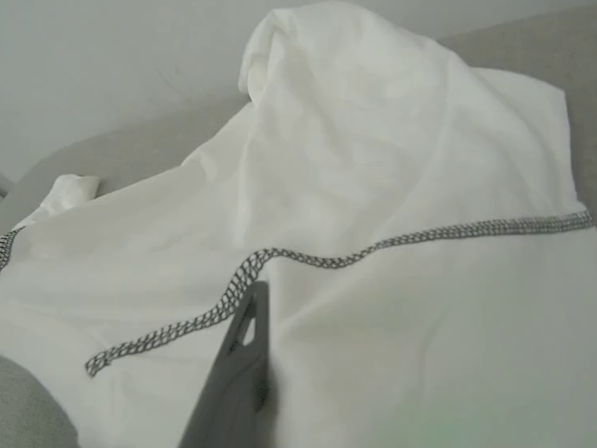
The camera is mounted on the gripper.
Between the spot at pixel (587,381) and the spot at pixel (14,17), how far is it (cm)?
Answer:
81.9
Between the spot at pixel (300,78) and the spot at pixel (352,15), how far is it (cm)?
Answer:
7.9
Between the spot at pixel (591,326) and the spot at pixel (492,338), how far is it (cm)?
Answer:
5.2
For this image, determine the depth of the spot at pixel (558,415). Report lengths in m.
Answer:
0.167
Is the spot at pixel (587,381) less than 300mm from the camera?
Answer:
Yes.
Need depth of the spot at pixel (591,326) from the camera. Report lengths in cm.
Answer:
19.3
